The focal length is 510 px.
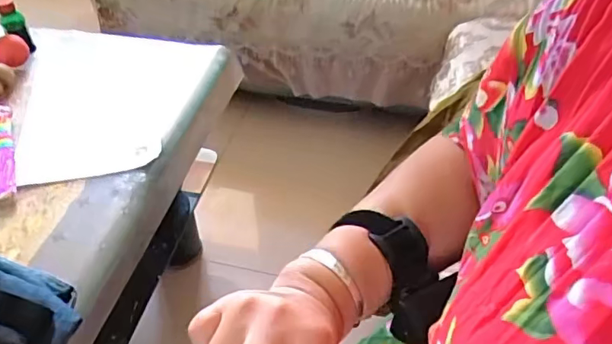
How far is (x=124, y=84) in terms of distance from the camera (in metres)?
1.100

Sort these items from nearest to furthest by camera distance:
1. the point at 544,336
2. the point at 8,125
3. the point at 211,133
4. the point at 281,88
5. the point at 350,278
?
the point at 544,336 → the point at 350,278 → the point at 8,125 → the point at 211,133 → the point at 281,88

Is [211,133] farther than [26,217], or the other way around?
[211,133]

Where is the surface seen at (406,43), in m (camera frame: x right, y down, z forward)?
(0.238, -0.308, 1.241)

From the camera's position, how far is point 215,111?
4.252 feet

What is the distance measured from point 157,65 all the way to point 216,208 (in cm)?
76.9

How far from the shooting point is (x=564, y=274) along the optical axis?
21.3 centimetres

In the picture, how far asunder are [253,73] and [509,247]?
4.302ft

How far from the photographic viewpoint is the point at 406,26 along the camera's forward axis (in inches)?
49.52

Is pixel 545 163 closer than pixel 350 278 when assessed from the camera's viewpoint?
Yes

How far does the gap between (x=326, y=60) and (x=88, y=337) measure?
107.0 cm

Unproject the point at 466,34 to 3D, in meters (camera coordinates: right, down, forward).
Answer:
(0.352, -0.304, 1.154)

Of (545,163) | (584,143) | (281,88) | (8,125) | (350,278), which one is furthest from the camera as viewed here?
(281,88)

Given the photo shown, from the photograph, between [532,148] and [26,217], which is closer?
[532,148]

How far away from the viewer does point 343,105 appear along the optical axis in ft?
5.089

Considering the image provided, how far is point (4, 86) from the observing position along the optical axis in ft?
2.714

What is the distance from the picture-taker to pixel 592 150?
0.228 meters

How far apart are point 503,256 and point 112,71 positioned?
3.270 ft

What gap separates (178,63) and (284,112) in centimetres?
51.9

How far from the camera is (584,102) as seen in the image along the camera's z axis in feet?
0.803

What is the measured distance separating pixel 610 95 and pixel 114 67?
1010mm

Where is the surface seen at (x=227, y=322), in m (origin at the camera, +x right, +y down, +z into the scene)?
(-0.045, 0.087, 0.290)

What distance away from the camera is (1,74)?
0.820m
